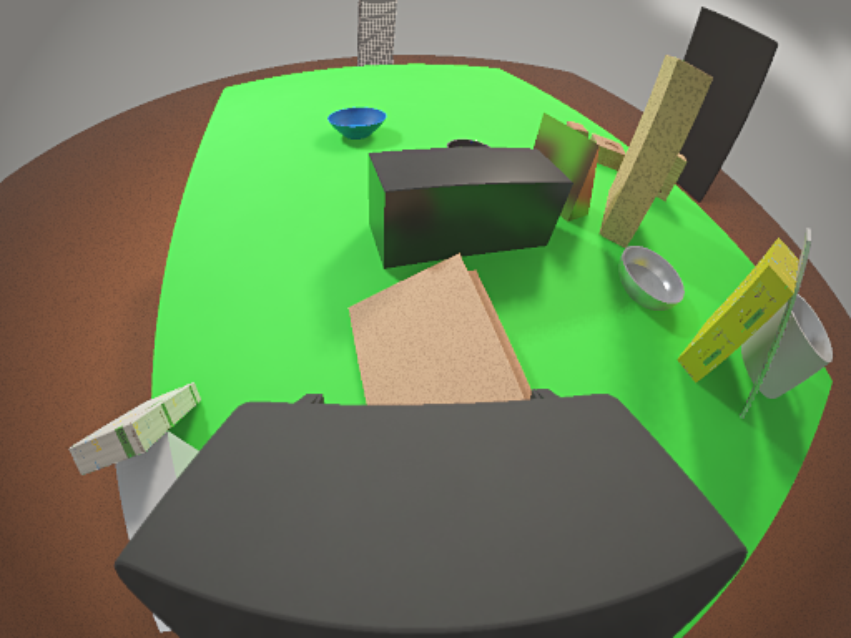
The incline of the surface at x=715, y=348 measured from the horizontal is 90 degrees.
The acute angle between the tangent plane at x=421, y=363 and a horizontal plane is 27 degrees.
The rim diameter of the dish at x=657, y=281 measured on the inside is 7.9 centimeters.
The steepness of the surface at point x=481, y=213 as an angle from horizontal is 90 degrees.
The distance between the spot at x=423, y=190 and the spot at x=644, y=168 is 24.6 centimeters.
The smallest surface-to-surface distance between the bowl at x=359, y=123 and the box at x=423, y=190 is 19.0 centimeters.
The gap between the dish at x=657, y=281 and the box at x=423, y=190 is 7.9 centimeters.
